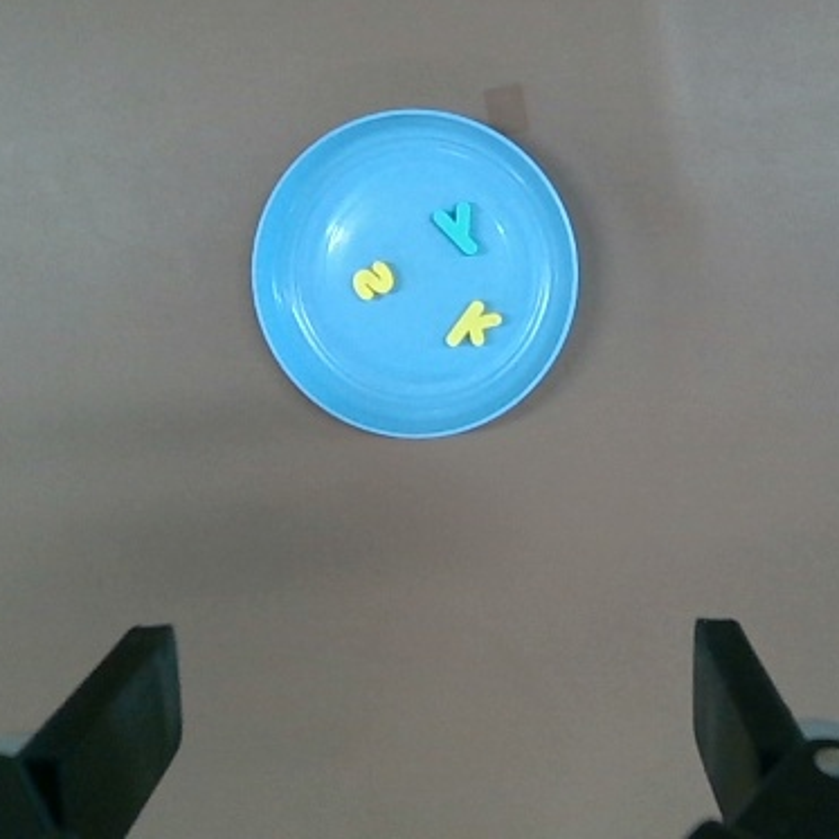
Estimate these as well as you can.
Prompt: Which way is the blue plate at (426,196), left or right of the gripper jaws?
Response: Hmm, left.

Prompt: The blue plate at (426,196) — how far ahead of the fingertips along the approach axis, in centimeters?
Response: 38.6cm more.

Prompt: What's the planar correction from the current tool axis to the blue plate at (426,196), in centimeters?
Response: The gripper should go 3.3cm left and 9.8cm up.

